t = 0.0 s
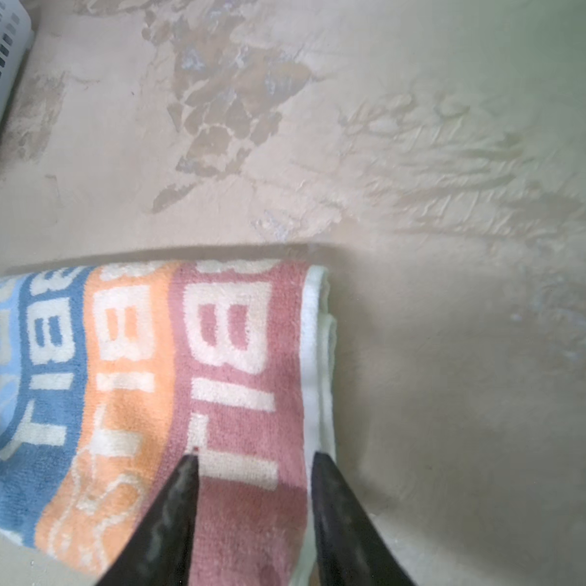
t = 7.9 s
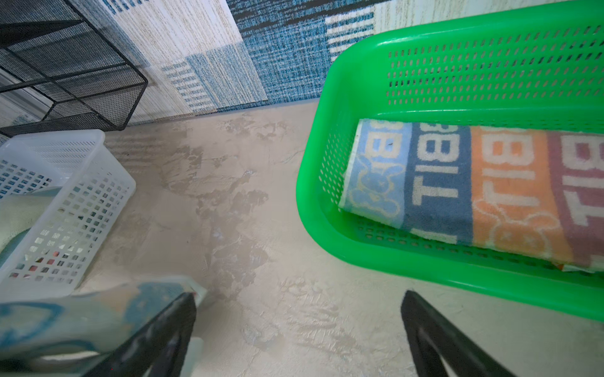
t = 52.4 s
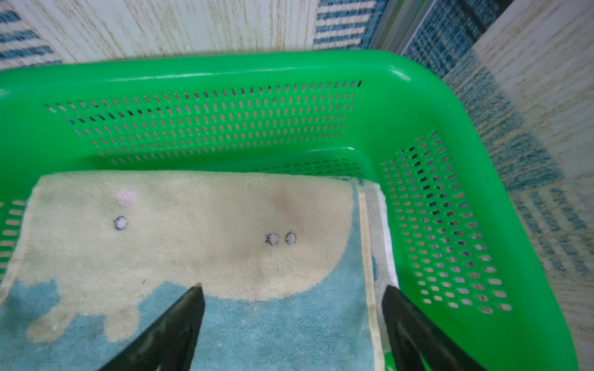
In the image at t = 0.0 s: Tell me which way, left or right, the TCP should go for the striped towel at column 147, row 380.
left

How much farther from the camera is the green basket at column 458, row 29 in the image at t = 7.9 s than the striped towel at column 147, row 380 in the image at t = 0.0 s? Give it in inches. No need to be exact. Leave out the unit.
3

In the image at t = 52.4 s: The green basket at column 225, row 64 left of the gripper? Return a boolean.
true

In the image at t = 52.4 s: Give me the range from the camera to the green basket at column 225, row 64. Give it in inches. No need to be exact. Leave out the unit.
6

